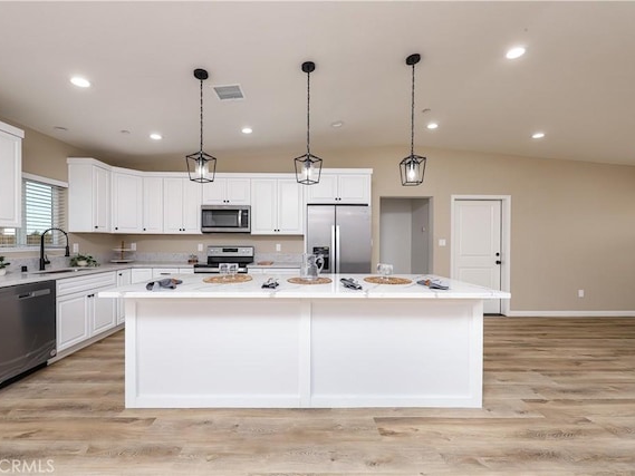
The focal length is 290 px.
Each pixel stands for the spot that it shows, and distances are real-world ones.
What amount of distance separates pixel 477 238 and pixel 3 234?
635 cm

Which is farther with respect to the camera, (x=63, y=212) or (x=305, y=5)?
(x=63, y=212)

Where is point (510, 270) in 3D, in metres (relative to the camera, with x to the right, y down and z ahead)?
(3.18, 0.53, 4.97)

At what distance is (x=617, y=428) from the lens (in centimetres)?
209

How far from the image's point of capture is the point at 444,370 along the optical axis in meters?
2.29

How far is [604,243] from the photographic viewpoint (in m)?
5.06

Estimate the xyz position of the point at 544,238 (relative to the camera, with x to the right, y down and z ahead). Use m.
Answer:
(3.75, 0.00, 5.02)

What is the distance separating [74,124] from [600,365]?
20.5ft

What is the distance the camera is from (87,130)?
346 cm

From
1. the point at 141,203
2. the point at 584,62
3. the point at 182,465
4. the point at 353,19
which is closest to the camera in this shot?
the point at 182,465

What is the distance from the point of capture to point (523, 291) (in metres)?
4.99

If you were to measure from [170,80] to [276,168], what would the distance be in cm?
235

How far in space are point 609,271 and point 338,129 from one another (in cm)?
511

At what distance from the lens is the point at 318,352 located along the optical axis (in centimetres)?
223

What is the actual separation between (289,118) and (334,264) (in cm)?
206

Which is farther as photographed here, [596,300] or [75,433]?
[596,300]

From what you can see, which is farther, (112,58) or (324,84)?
(324,84)

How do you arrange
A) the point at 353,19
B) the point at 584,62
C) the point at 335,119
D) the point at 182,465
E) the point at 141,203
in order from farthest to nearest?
the point at 141,203
the point at 335,119
the point at 584,62
the point at 353,19
the point at 182,465

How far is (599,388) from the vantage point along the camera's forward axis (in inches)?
104

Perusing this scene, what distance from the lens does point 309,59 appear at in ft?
7.95

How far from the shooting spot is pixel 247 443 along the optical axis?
183 centimetres

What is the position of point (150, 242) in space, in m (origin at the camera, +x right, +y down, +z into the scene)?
(-2.77, 0.07, 4.72)

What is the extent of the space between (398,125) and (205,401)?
381 centimetres
